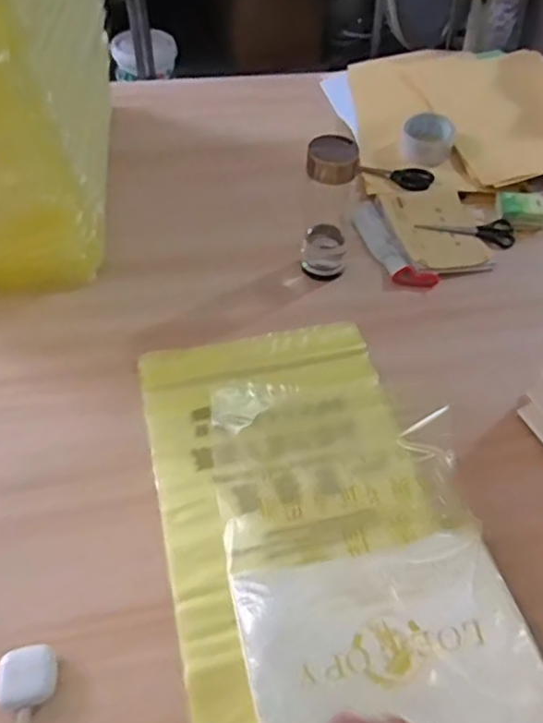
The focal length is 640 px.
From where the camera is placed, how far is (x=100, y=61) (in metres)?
1.014

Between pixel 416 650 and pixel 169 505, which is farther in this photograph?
pixel 169 505

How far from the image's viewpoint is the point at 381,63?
120.6 cm

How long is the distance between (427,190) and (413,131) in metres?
0.137

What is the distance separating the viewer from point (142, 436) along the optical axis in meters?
0.747

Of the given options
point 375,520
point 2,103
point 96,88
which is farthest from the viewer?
point 96,88

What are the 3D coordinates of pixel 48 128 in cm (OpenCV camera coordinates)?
(-25.4, -26.6, 75.5)

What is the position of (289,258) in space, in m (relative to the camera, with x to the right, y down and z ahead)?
(0.026, -0.145, 0.903)

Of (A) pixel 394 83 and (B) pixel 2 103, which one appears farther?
(A) pixel 394 83

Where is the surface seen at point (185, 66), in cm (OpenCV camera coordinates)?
(-33.7, -116.1, 257.8)

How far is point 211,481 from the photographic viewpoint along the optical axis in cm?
70.4

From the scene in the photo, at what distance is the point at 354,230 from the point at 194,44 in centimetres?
191.3

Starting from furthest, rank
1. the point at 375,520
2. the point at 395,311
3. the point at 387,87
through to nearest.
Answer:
the point at 387,87
the point at 395,311
the point at 375,520

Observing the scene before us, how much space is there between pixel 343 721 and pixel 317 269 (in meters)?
0.601

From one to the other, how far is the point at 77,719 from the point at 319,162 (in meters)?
0.636

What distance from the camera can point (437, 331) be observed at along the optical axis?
85.8 centimetres

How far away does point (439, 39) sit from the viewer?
1.323 metres

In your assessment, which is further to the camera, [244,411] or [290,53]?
[290,53]

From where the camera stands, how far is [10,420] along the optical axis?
29.75 inches

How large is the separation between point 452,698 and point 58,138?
2.390ft

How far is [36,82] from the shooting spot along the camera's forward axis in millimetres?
729

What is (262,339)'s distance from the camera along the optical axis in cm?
82.6

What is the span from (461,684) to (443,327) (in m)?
0.469
